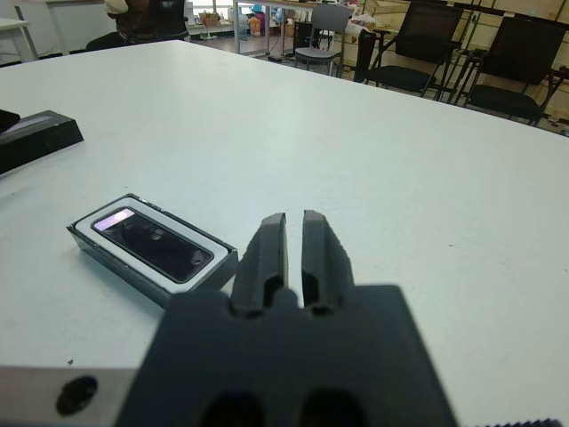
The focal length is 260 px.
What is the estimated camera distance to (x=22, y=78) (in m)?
0.451

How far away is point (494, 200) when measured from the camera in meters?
0.271

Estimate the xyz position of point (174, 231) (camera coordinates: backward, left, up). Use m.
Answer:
(-0.173, 0.078, -0.002)

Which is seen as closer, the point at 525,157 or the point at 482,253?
the point at 482,253

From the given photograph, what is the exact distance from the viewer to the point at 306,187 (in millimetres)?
261

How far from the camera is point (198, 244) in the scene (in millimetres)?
167

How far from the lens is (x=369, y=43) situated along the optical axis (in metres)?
1.923

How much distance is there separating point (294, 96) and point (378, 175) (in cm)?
27.1

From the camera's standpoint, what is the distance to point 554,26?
1473 mm

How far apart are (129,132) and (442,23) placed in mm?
2376

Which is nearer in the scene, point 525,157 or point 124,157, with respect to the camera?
point 124,157

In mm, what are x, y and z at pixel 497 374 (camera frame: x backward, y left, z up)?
(-139, -109, -78)

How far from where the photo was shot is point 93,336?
0.138m

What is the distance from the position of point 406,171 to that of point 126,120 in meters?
0.360

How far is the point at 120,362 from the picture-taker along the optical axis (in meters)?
0.129

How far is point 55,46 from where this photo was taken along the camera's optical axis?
7.129 ft

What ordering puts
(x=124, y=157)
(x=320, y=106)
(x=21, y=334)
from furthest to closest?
(x=320, y=106) > (x=124, y=157) > (x=21, y=334)

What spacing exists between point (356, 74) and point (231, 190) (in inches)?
87.50

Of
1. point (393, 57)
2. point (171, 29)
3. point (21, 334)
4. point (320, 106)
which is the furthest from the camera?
point (393, 57)

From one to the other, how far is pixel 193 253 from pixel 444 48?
2369 mm

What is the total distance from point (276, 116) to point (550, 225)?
35.0 cm

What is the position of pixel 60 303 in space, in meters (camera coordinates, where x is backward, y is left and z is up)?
(-0.149, 0.134, -0.043)

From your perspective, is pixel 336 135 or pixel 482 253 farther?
pixel 336 135
